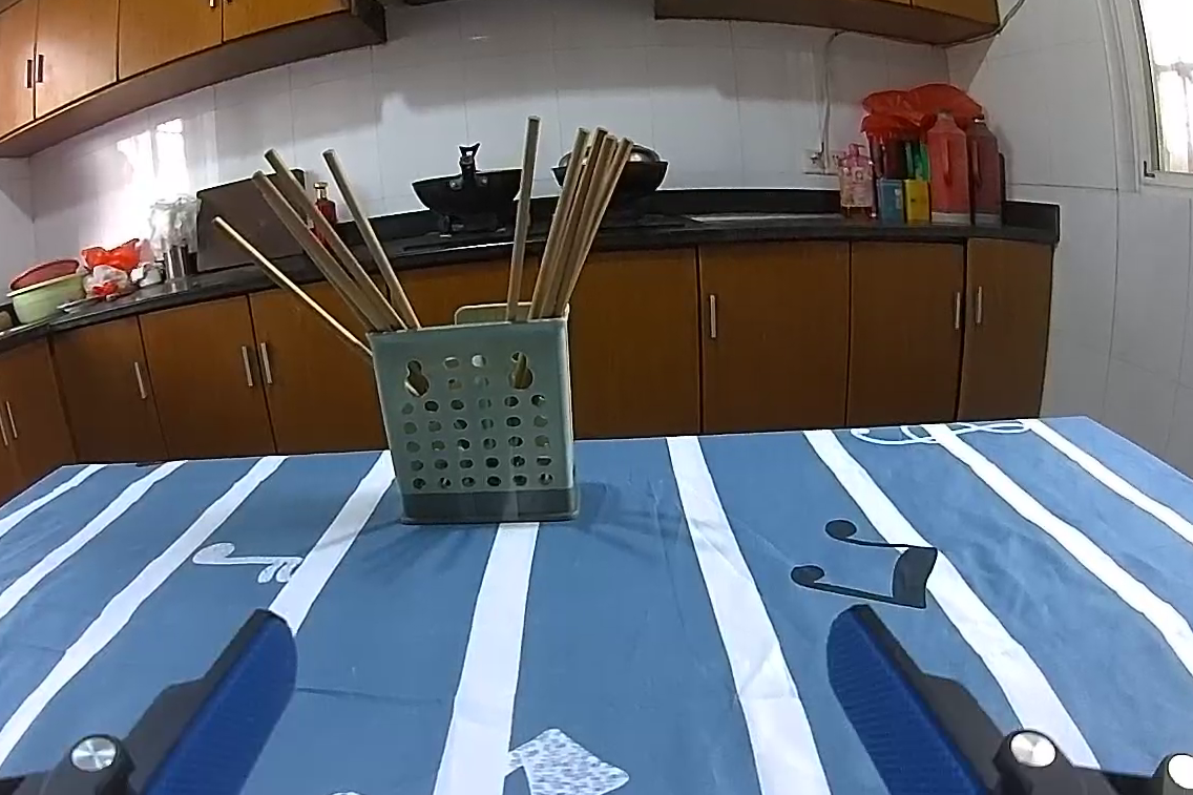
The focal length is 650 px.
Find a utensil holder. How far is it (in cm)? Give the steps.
Location: (475, 395)
Endpoints: (385, 421), (570, 408)
Span in pixels = √((570 - 385)² + (421 - 408)²) = 185 px
Physical span ≈ 12.5 cm
Depth = focal length × physical span / span in pixels = 650 × 12.5 / 185 = 43.9 cm
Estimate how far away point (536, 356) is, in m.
0.40
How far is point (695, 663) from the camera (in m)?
0.29
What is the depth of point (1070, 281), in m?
1.42
